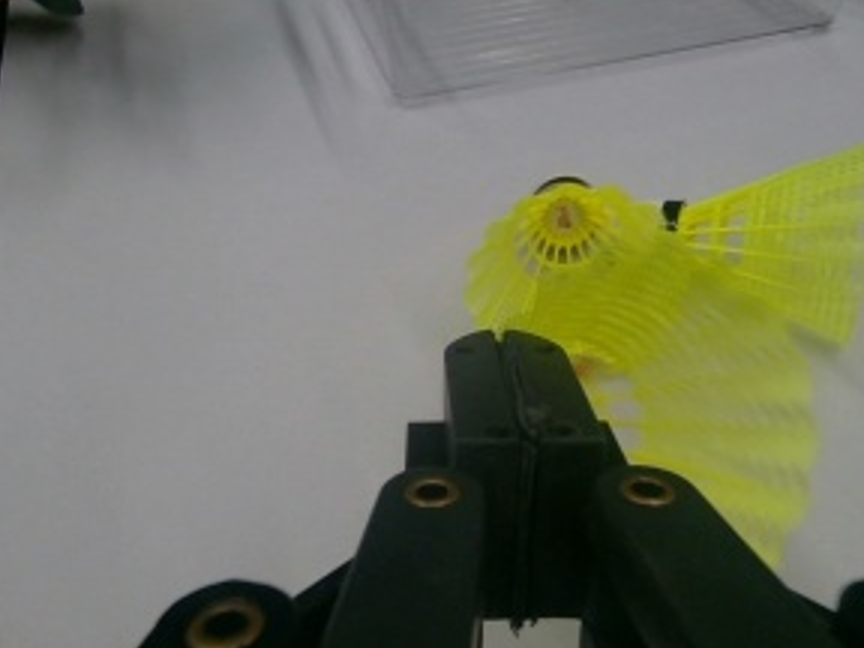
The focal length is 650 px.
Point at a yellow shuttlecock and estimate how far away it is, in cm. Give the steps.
Location: (781, 229)
Opposite edges: (771, 179), (820, 333)
Size in pixels = sqrt((820 - 771)^2 + (333 - 179)^2) = 162 px
Actual size ≈ 5.1 cm
Depth = focal length * actual size / size in pixels = 650 * 5.1 / 162 = 20.5 cm
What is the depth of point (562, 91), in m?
0.32
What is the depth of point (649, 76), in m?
0.33
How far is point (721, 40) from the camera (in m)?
0.35
